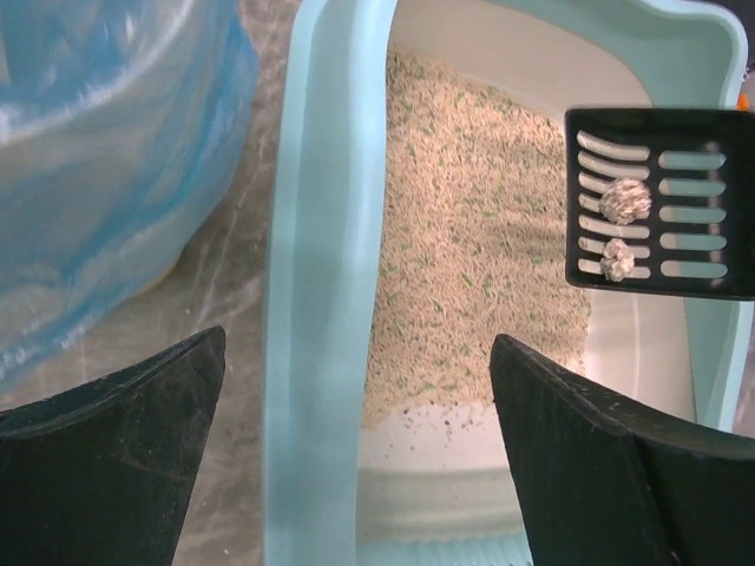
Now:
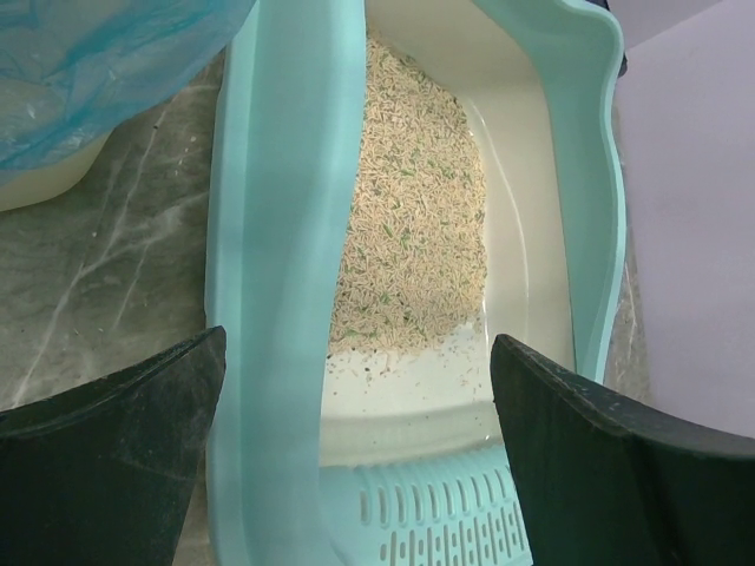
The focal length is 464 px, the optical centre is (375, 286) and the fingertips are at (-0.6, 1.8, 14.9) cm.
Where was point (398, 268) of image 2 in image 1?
[479, 317]
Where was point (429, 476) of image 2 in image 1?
[493, 556]
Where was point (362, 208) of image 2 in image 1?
[439, 258]
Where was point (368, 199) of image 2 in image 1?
[445, 249]
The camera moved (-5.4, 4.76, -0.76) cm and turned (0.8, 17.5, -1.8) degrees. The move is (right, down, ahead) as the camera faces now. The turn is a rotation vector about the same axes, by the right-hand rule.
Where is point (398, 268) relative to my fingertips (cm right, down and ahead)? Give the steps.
Match in image 1: (479, 317)
Lens distortion: small
Corrected for the turn = (479, 317) rotated by (-0.8, -17.5, 1.8) degrees = (334, 324)
Shift in x = 334 - 398 = -64 px
Pixels from centre = 334 - 375 = -41 px
Depth = (focal length * move right - pixels from centre * move ahead) / shift = (464 * (-5.4) - (-41) * (-0.76)) / (-64) = (-2505.6 - 31.16) / (-64) = -2536.76 / (-64) = 39.6 cm
Right of the camera = (x - centre x) * depth / focal length = (398 - 375) * 39.6 / 464 = 2.0 cm
Down from the camera = (y - centre y) * depth / focal length = (268 - 286) * 39.6 / 464 = -1.5 cm
From the fingertips = (right, down, depth) - fingertips = (2.0, -1.5, 39.6) - (-0.6, 1.8, 14.9) = (2.6, -3.3, 24.7) cm
Between the fingers? no
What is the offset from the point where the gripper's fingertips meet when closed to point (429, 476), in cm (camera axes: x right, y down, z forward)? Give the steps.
Match in image 1: (493, 556)
Lens distortion: small
Corrected for the turn = (493, 556) rotated by (-0.8, -17.5, 1.8) degrees = (341, 559)
Shift in x = 341 - 429 = -88 px
Pixels from centre = 341 - 375 = -34 px
Depth = (focal length * move right - pixels from centre * move ahead) / shift = (464 * (-5.4) - (-34) * (-0.76)) / (-88) = (-2505.6 - 25.84) / (-88) = -2531.44 / (-88) = 28.8 cm
Right of the camera ~ 3.4 cm
Down from the camera ~ 12.0 cm
From the fingertips = (right, down, depth) - fingertips = (3.4, 12.0, 28.8) - (-0.6, 1.8, 14.9) = (4.0, 10.2, 13.9) cm
Between the fingers? no
